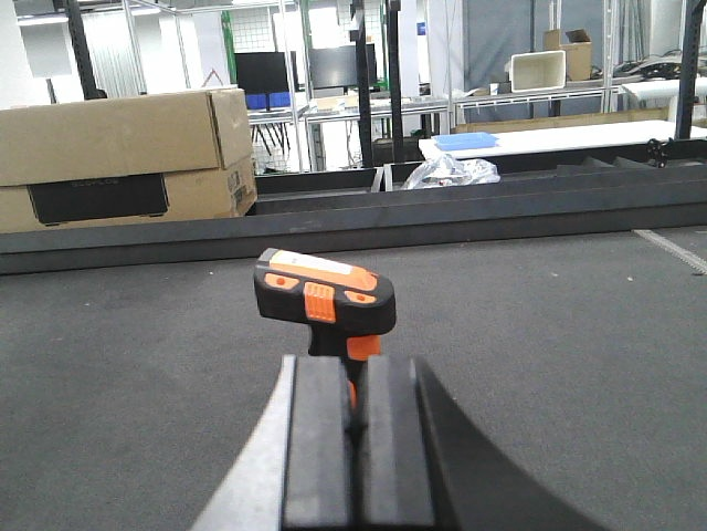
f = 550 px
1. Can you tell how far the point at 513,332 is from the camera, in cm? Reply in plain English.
Close to 65.1 cm.
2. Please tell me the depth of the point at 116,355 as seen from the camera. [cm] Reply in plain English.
Depth: 69.5 cm.
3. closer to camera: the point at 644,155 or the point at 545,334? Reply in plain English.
It's the point at 545,334.
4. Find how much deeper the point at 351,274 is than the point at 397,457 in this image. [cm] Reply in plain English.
32.2 cm.
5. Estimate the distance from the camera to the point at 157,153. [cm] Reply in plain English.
Depth: 98.8 cm.
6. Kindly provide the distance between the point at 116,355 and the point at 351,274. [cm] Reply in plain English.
I'd say 43.1 cm.
